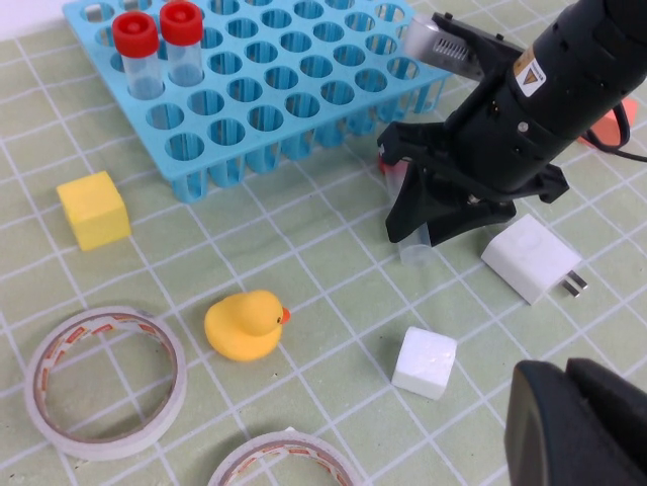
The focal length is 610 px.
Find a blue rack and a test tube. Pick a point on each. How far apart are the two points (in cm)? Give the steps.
Blue rack: pixel (304, 73), depth ≈ 49.3 cm
Test tube: pixel (135, 37), depth ≈ 41.2 cm
Difference in the image plane ≈ 10.9 cm
Depth difference = 49.3 - 41.2 = 8.1 cm
Total distance = √(difference in the image plane² + depth difference²) = √(10.9² + 8.1²) = 13.6 cm
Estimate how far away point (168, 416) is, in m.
0.371
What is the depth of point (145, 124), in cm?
44.6
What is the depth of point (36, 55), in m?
0.544
